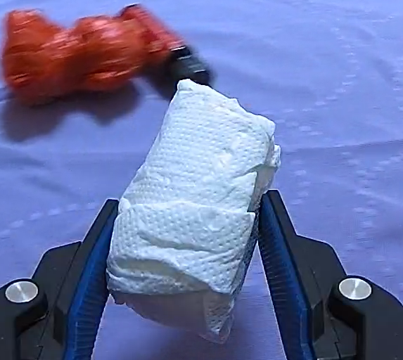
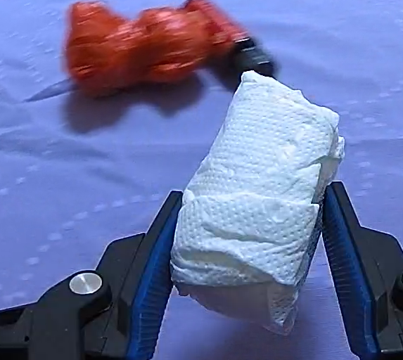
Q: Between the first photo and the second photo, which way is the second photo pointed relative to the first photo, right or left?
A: Left
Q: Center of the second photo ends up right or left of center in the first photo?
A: Left
